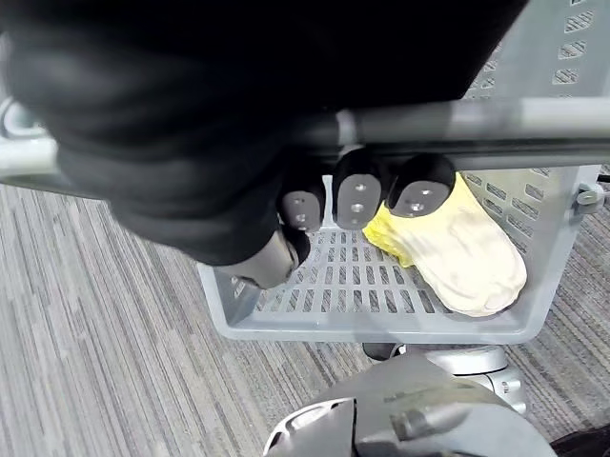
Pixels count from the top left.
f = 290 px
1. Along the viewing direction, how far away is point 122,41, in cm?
3.9 cm.
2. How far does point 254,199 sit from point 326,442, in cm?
6.7 cm.
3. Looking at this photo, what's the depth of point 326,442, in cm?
7.6 cm.
